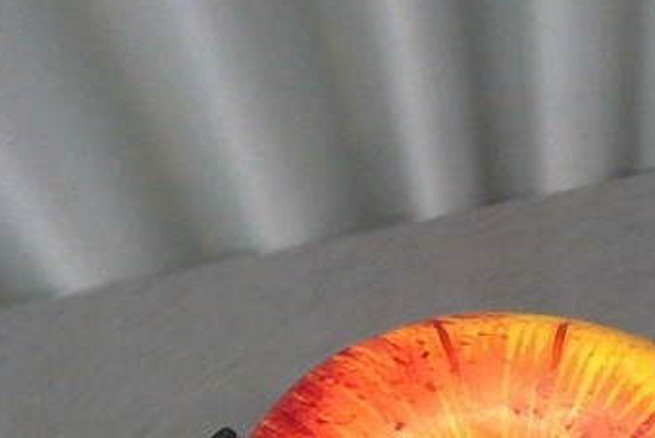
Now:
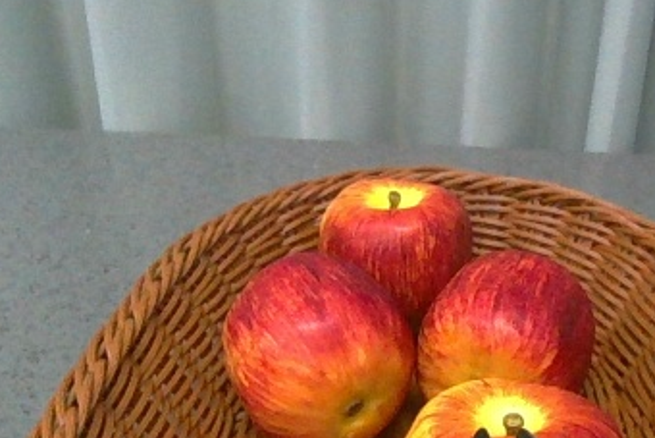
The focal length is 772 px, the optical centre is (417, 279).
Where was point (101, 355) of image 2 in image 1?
out of view
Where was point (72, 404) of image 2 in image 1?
out of view
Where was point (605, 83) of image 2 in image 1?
[420, 149]
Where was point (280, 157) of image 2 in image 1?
[38, 351]
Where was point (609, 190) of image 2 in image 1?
[448, 304]
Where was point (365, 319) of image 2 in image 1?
out of view
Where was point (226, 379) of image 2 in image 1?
out of view
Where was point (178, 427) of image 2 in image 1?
out of view
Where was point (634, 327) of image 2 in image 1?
out of view
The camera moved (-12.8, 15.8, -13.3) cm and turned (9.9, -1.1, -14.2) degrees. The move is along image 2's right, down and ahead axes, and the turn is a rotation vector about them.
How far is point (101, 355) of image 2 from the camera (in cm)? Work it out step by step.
In image 1: out of view, so can't triangulate
Depth by eye ≈ 26.0 cm
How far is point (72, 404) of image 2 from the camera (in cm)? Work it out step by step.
In image 1: out of view, so can't triangulate
Depth by eye ≈ 23.5 cm
